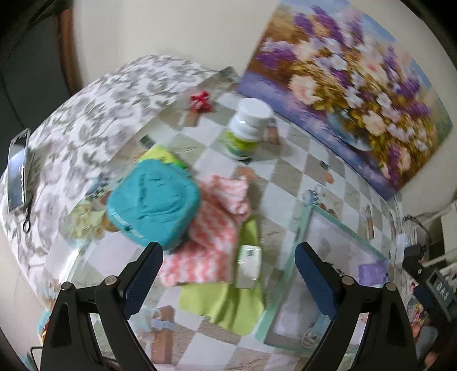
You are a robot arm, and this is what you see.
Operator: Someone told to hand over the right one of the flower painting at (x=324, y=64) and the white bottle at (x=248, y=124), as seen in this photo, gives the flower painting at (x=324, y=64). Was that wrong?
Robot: no
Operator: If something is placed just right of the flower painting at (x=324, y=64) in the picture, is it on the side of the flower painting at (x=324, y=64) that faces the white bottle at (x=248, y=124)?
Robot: no
